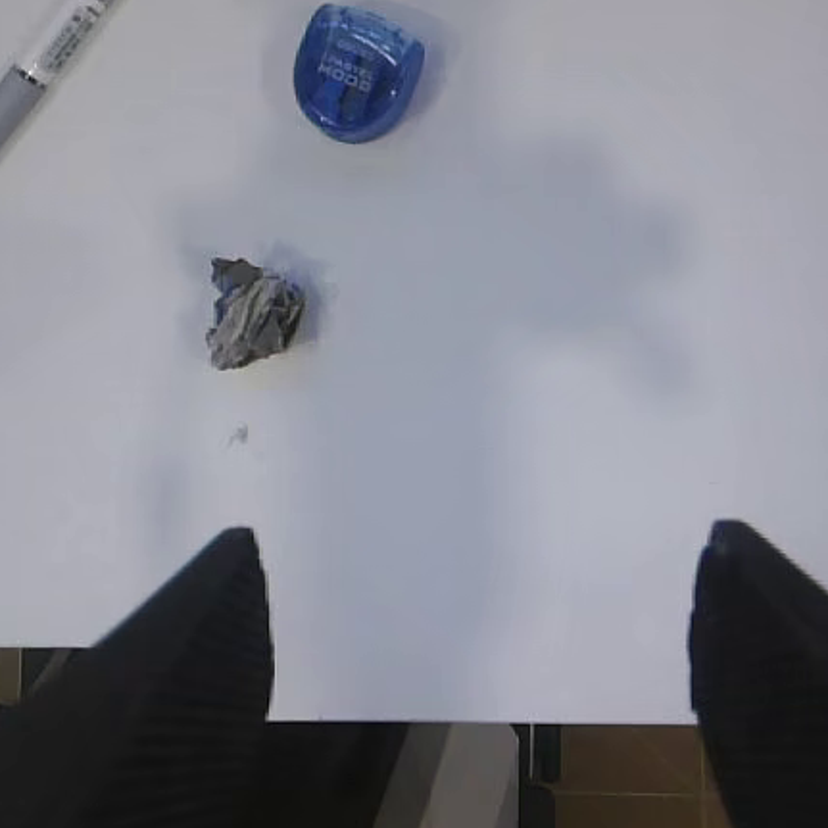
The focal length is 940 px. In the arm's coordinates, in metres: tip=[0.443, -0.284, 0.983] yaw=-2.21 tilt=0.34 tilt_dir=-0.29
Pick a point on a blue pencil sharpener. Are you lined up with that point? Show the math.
Blue pencil sharpener: pixel (356, 64)
Going straight down, the gripper lands at: (531, 370)
Offset right in the image ≈ -0.055 m
Offset up in the image ≈ 0.097 m
Image right, in the arm's axes = (cos(yaw), sin(yaw)) = (cos(-2.21), sin(-2.21)) = (-0.597, -0.803)
Image up, in the arm's axes = (-sin(yaw), cos(yaw)) = (0.803, -0.597)
Move = offset right × image right + offset up × image up = -0.055 × (-0.597, -0.803) + 0.097 × (0.803, -0.597) = (0.111, -0.014) m
Target = tip + move = (0.443, -0.284) + (0.111, -0.014) = (0.554, -0.298) m
Length of the move = √(0.111² + (-0.014)²) = 0.112 m
Lined up (within 0.02 m)? 0.112 ≥ 0.02, so no
